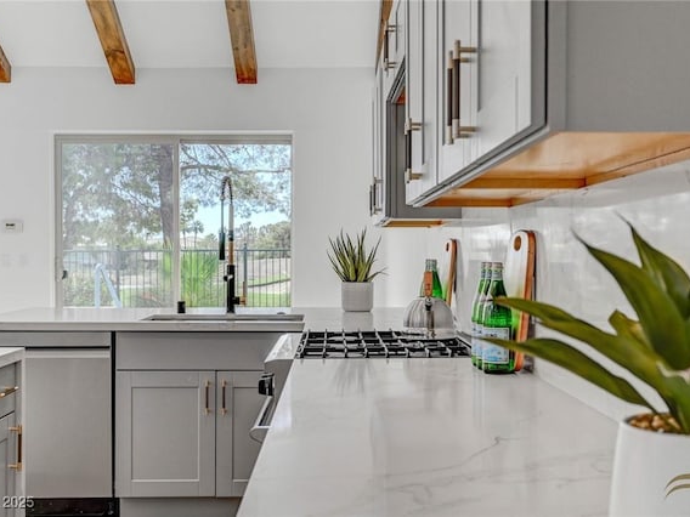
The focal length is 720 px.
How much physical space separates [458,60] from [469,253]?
1.37m

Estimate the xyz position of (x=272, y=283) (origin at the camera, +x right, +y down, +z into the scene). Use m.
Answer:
(-0.57, 0.20, 5.72)

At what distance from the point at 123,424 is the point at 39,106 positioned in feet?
10.9

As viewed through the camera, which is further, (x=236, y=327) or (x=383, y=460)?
(x=236, y=327)

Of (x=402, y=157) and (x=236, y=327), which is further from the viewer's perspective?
(x=236, y=327)

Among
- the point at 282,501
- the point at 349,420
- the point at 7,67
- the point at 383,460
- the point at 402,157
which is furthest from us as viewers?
the point at 7,67

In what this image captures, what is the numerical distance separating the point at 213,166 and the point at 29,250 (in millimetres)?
1525

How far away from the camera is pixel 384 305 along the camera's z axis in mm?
5559

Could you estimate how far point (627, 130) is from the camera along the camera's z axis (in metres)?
0.79

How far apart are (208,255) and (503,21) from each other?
16.2ft

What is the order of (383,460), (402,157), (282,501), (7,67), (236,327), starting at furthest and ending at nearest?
1. (7,67)
2. (236,327)
3. (402,157)
4. (383,460)
5. (282,501)

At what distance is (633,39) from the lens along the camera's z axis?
785mm

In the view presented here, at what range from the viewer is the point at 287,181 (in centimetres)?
568

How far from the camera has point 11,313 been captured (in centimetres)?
359

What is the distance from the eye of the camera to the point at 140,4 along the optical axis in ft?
16.4

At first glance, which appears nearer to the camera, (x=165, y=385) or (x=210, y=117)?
(x=165, y=385)

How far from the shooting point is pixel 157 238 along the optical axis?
5.65 meters

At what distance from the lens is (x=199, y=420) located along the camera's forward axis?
3.14 meters

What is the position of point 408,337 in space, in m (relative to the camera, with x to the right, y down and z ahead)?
(0.21, 0.26, 2.35)

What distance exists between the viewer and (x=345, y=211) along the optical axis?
5.54 meters

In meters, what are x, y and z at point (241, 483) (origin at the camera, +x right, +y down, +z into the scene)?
(-0.45, 0.97, 3.13)

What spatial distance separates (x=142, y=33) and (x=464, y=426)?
186 inches

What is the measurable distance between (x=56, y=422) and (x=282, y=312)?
117cm
